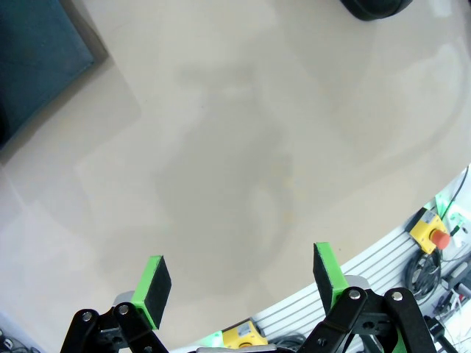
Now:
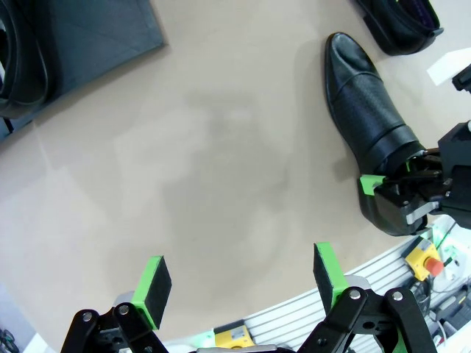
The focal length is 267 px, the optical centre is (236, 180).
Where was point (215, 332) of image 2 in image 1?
[223, 330]
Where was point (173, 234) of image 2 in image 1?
[153, 251]
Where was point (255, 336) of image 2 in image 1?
[263, 328]
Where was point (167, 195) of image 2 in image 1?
[138, 214]
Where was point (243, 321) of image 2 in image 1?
[249, 318]
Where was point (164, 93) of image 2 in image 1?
[114, 109]
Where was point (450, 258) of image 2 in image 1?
[457, 226]
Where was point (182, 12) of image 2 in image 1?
[119, 17]
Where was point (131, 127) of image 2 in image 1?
[89, 151]
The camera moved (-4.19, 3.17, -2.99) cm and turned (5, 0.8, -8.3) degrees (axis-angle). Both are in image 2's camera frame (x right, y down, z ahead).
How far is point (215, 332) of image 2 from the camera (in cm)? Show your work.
Same point in image 1: (223, 330)
Lens distortion: too large to triangulate
Depth by eye ≈ 52.2 cm
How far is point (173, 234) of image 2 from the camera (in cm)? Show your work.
Same point in image 1: (153, 251)
Lens distortion: too large to triangulate
Depth by eye ≈ 34.8 cm
